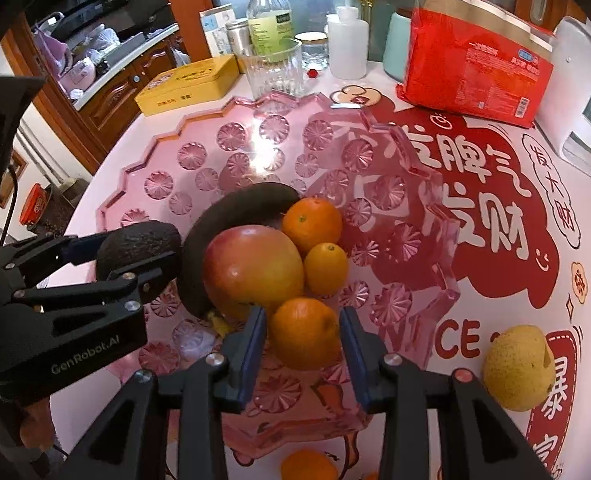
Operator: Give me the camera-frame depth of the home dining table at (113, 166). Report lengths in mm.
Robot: around 314 mm
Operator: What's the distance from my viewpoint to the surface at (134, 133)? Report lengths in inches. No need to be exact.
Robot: around 14 in
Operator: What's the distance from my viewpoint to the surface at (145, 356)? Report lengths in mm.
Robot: around 128 mm
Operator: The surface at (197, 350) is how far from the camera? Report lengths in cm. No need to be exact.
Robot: around 15 cm
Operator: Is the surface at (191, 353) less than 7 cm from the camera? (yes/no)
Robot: no
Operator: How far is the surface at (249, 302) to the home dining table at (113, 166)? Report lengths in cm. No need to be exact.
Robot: around 37 cm
